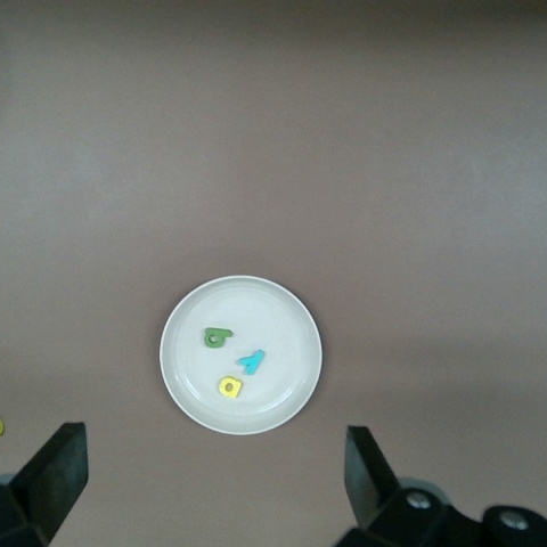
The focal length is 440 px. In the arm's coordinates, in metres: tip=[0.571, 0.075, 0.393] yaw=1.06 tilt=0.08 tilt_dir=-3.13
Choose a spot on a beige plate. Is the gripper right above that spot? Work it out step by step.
Beige plate: pixel (280, 332)
Spot straight below the gripper: (250, 309)
Gap right in the picture ≈ 0.038 m
Gap up in the picture ≈ -0.028 m
Picture right, in the arm's axes = (cos(yaw), sin(yaw)) = (cos(1.06), sin(1.06)) = (0.489, 0.872)
Picture up, in the arm's axes = (-sin(yaw), cos(yaw)) = (-0.872, 0.489)
Move = gap right * picture right + gap up * picture up = 0.038 * (0.489, 0.872) + (-0.028) * (-0.872, 0.489) = (0.043, 0.019) m
Target = tip + move = (0.571, 0.075) + (0.043, 0.019) = (0.614, 0.094) m
Distance to move = sqrt(0.043^2 + 0.019^2) = 0.047 m
Lined up (within 0.02 m)? 0.047 >= 0.02, so no
